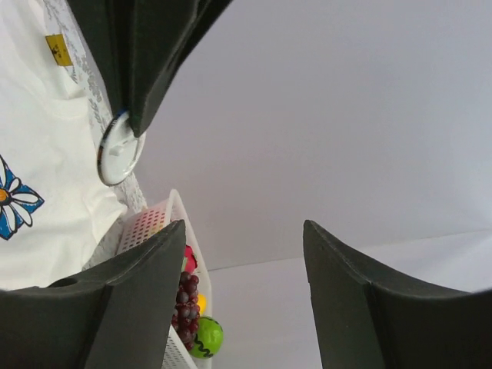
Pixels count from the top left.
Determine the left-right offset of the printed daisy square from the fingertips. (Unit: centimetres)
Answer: Left by 23.8cm
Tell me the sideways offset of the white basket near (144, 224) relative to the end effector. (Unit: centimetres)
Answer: Left by 18.3cm
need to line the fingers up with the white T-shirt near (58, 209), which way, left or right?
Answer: Left
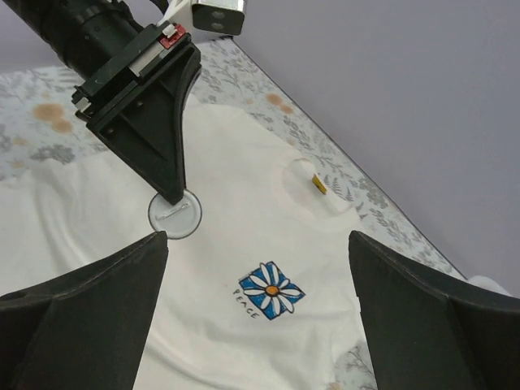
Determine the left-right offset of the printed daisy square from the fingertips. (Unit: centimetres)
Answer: Right by 1.8cm
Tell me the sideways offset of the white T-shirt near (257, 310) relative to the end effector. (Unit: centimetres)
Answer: Left by 0.3cm
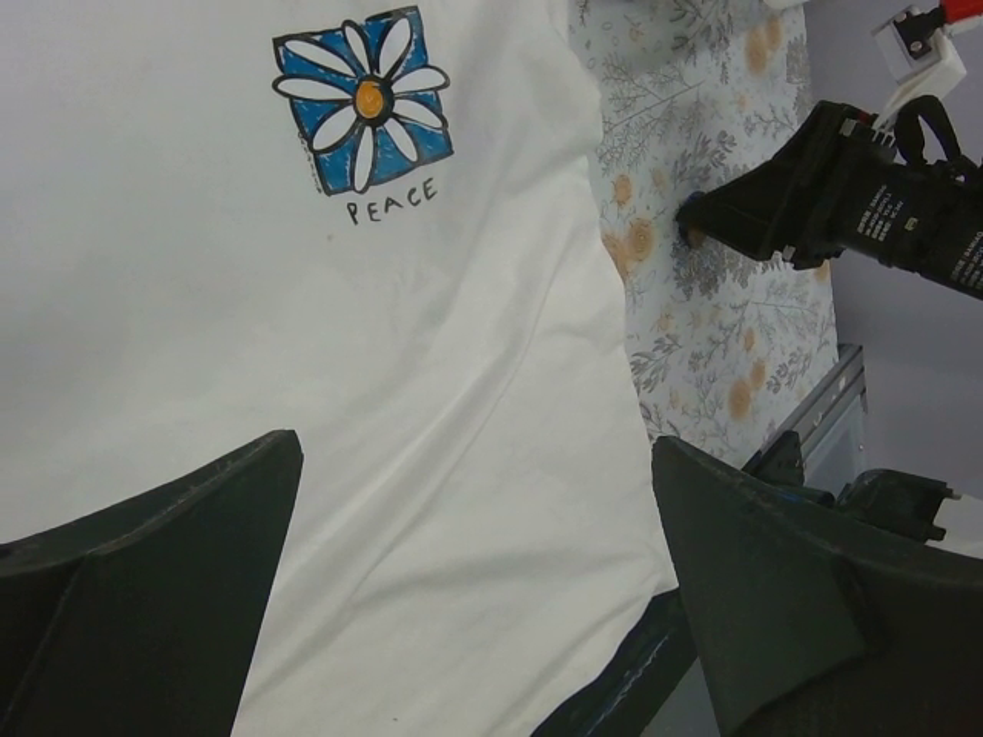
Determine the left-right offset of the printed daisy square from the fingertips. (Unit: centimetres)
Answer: Left by 5.5cm
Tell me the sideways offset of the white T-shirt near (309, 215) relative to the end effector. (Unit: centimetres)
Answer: Left by 7.5cm
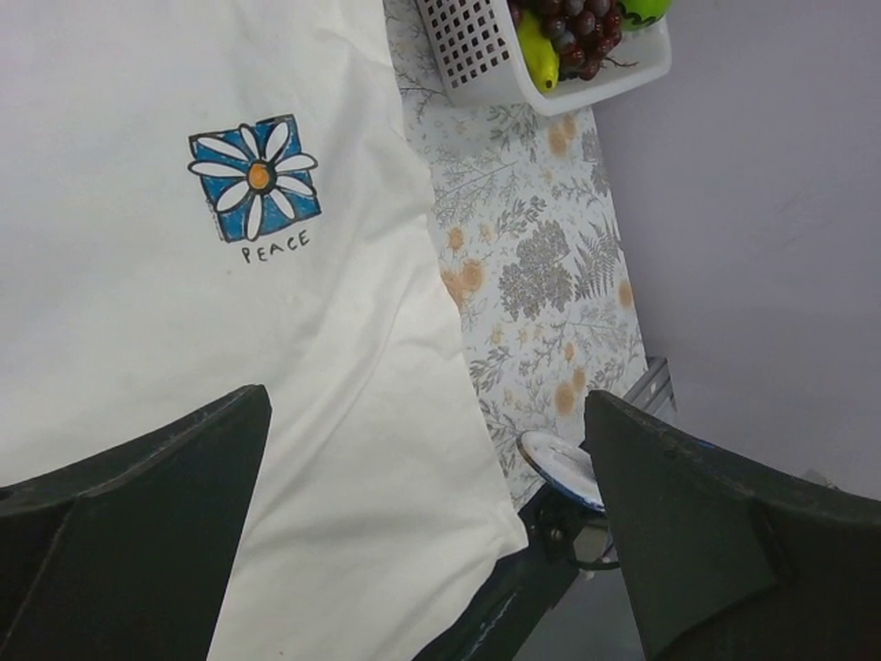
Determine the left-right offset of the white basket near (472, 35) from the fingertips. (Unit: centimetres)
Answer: Right by 3.4cm
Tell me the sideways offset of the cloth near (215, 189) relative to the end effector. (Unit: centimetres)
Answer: Left by 13.4cm
